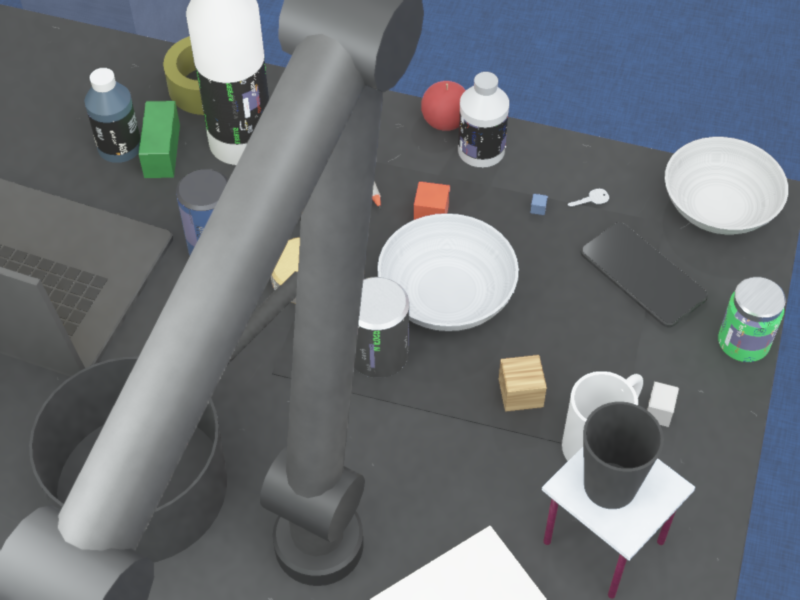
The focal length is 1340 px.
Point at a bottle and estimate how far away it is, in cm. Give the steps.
Pixel: (483, 122)
Endpoints: (459, 118), (507, 120)
Size in the image = sqrt((507 - 459)^2 + (120 - 118)^2) = 48 px
True size: about 6.2 cm
Depth = focal length * true size / size in the image = 1340 * 6.2 / 48 = 173.1 cm
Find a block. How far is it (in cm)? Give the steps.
Pixel: (159, 139)
Endpoints: (155, 177), (163, 101)
Size in the image = sqrt((163 - 155)^2 + (177 - 101)^2) = 76 px
True size: about 10.7 cm
Depth = focal length * true size / size in the image = 1340 * 10.7 / 76 = 188.7 cm
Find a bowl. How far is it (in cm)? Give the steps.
Pixel: (726, 185)
Endpoints: (666, 185), (787, 185)
Size in the image = 787 - 666 = 121 px
True size: about 15.3 cm
Depth = focal length * true size / size in the image = 1340 * 15.3 / 121 = 169.4 cm
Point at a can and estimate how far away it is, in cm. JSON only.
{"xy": [382, 328], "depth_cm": 150.7}
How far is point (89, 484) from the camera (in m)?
0.90
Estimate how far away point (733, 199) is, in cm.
175.2
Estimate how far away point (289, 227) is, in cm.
94.6
